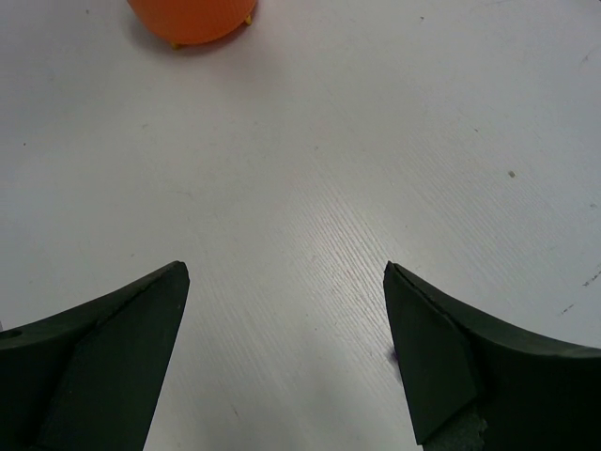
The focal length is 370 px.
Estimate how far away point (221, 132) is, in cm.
38.4
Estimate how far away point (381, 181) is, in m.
0.353
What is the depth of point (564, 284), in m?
0.310
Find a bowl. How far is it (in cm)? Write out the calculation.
Pixel: (192, 19)
Edge pixels: (144, 24), (250, 24)
Size in the image = 250 - 144 = 106 px
Actual size ≈ 11.6 cm
Depth = focal length * actual size / size in the image = 370 * 11.6 / 106 = 40.5 cm
